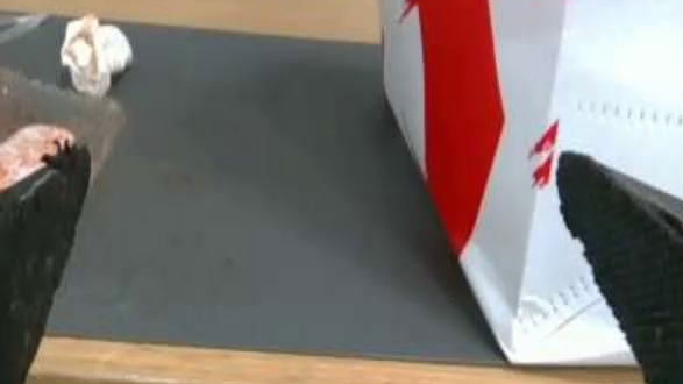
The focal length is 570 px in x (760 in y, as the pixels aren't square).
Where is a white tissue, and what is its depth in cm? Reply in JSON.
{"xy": [94, 52], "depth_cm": 45.8}
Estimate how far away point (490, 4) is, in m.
0.246
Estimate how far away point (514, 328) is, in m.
0.263
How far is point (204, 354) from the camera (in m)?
0.270
